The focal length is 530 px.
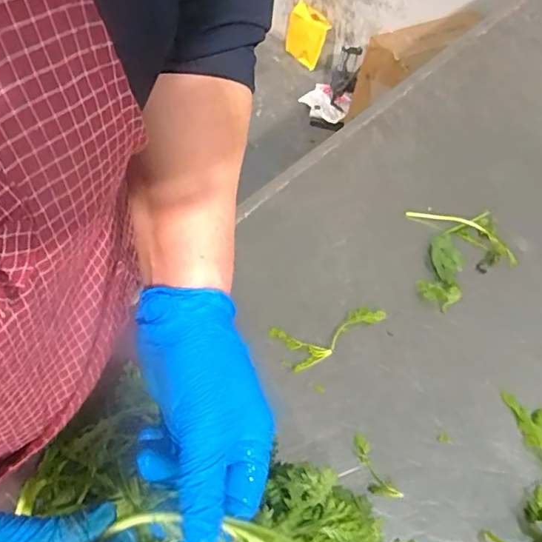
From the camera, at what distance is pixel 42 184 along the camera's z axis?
0.181m

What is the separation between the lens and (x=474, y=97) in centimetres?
79.6

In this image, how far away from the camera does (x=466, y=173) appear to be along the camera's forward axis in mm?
713

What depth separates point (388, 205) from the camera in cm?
64.6

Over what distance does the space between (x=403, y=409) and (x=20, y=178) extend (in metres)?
0.421

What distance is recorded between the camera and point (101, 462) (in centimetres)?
41.2

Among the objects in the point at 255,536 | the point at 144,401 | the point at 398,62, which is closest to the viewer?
the point at 255,536

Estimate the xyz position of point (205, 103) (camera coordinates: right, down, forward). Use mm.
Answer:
(-41, -103, 316)

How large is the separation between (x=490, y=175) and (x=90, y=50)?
64.7 cm

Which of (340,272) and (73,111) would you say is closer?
(73,111)

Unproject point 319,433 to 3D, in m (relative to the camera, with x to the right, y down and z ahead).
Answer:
(0.040, 0.142, 0.480)

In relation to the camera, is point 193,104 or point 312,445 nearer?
point 193,104

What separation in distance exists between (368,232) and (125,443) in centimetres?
35.1

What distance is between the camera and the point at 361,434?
0.485 m

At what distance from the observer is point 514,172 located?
72.0 cm

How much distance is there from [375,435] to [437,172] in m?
0.365

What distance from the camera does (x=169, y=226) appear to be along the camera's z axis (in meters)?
0.308

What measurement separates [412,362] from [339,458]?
4.83 inches

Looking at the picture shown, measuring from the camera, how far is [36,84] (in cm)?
16.1

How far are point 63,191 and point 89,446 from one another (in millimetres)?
294

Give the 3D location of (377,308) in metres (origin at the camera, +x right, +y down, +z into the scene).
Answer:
(0.105, 0.037, 0.555)

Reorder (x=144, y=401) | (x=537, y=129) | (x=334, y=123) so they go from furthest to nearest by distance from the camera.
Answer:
(x=334, y=123)
(x=537, y=129)
(x=144, y=401)

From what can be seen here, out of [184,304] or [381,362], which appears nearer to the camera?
[184,304]
